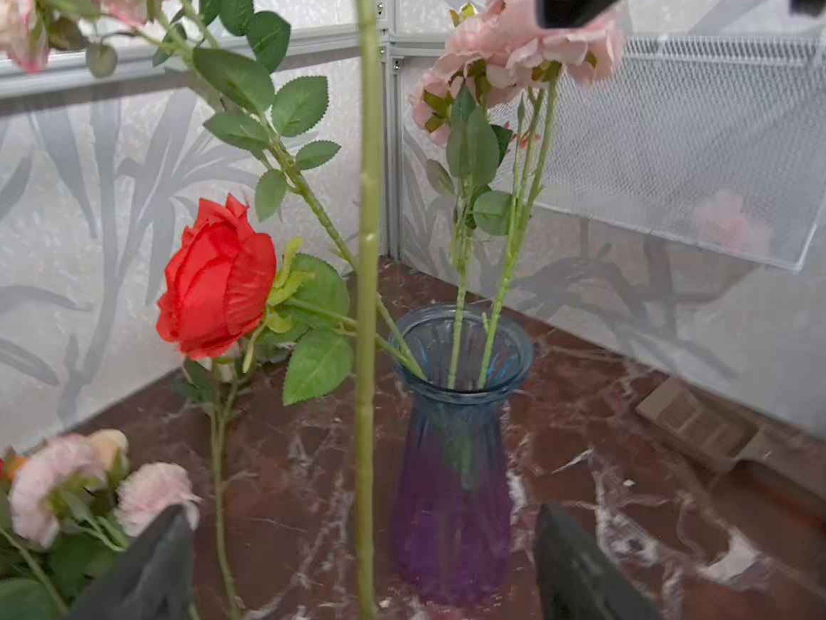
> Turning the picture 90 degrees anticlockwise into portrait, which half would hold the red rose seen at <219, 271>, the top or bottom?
bottom
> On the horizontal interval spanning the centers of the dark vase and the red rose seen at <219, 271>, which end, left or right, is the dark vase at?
right
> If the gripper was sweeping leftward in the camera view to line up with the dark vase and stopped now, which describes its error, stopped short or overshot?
overshot
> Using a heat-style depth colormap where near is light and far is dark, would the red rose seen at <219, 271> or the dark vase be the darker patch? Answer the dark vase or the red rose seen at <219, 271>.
the dark vase
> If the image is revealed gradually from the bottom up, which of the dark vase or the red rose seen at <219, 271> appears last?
the red rose
